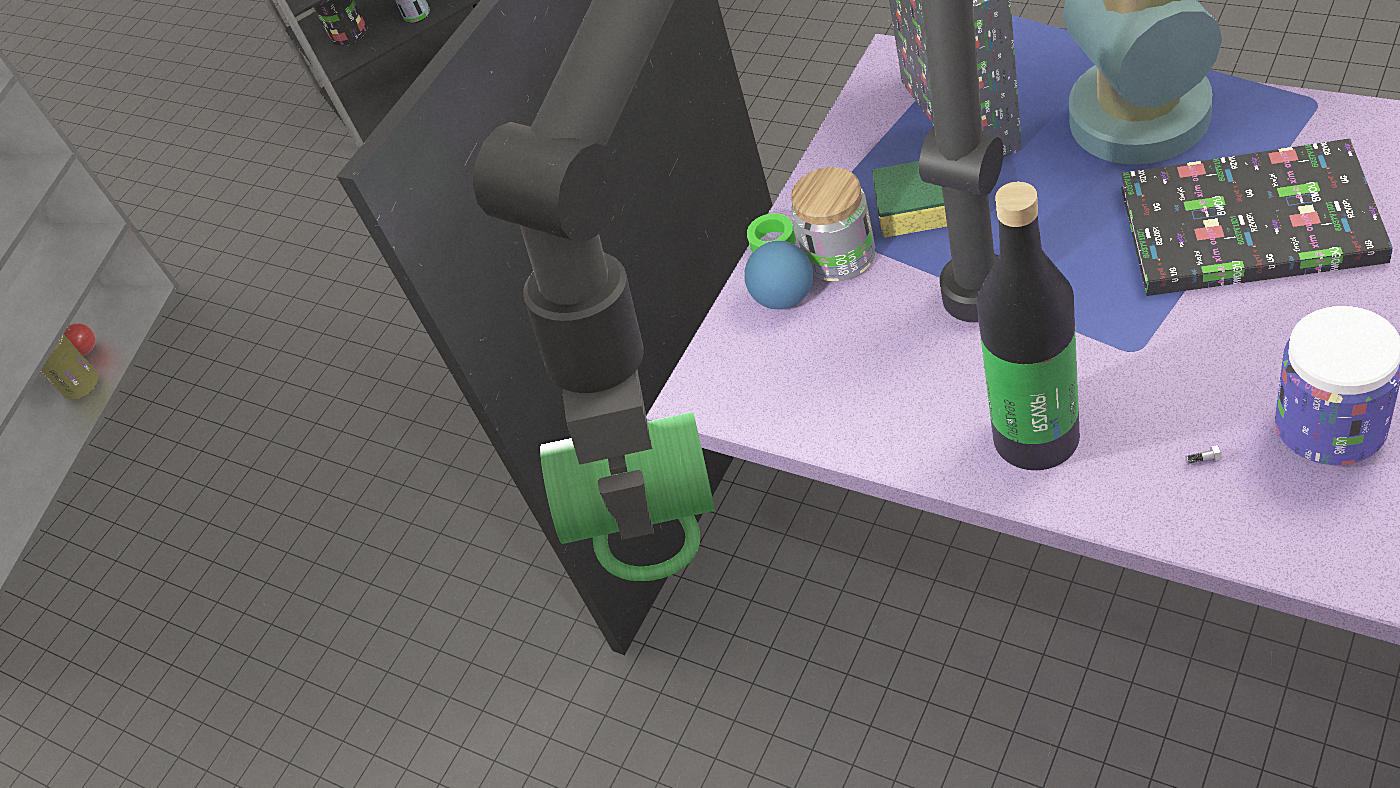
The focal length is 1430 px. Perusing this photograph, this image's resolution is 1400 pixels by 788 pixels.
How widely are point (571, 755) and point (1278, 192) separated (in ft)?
3.66

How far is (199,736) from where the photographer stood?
6.701ft

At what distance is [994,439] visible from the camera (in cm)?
127.3

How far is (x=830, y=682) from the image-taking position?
6.127 ft

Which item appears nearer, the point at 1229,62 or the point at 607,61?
the point at 607,61

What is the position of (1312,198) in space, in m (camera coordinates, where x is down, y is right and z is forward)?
(-0.185, 0.578, 1.349)

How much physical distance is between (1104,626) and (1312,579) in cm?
70.6

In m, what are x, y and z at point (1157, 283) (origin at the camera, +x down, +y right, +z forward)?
(-0.103, 0.427, 1.335)

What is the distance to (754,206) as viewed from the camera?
1.99m

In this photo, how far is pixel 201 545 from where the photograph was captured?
2.26 m

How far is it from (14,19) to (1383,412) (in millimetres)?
3297

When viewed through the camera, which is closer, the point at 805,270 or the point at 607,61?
the point at 607,61

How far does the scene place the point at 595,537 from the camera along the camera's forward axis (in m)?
0.94

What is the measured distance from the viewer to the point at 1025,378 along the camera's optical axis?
1160 millimetres

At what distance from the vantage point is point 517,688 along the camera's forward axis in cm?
197.0

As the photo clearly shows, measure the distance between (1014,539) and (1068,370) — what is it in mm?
804

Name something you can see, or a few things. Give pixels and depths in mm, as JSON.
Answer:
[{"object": "jar", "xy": [1338, 385], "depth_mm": 1116}, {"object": "bolt", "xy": [1205, 455], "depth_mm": 1219}]
